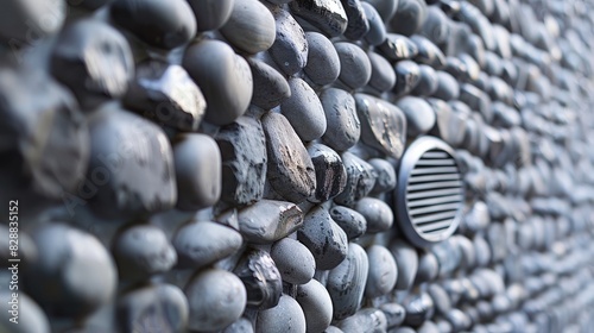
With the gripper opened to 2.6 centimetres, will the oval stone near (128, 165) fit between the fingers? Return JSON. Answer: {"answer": false}
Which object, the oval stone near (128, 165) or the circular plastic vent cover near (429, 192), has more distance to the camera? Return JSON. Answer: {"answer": "circular plastic vent cover"}
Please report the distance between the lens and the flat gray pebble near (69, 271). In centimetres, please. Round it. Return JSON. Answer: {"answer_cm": 61}
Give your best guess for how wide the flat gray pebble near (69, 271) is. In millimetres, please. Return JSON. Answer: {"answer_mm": 63}
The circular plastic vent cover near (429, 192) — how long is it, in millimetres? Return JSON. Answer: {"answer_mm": 118}
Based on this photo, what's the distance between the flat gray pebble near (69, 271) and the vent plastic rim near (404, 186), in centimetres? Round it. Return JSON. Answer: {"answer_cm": 47}
